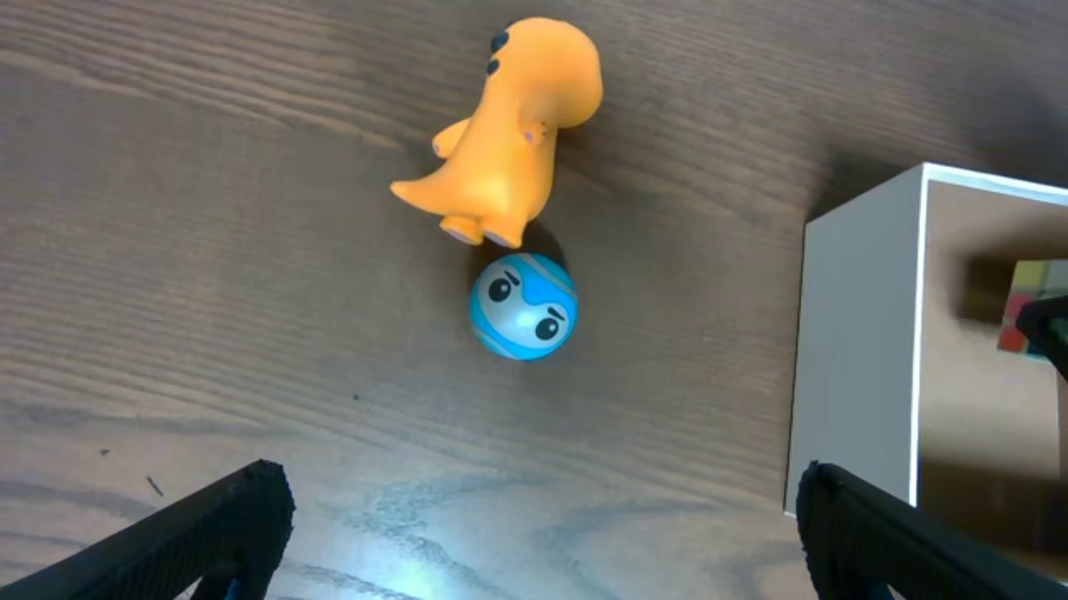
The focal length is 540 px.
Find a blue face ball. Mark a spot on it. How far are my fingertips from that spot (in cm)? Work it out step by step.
Where the fingertips would meet: pixel (532, 492), depth: about 9.5 cm
Blue face ball: pixel (526, 309), depth: about 27.1 cm
Ahead = object depth - fingertip depth = 27.1 - 9.5 = 17.6 cm
Right of the fingertips: about -0.5 cm
Down from the fingertips: about -2.9 cm
Straight-line distance = sqrt(ahead^2 + right^2 + down^2) = sqrt(17.6^2 + (-0.5)^2 + (-2.9)^2) = 17.8 cm
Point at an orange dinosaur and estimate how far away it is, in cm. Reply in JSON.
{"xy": [501, 135], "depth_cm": 28.4}
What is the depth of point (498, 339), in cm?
28.0
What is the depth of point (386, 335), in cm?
32.2
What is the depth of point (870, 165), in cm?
37.0
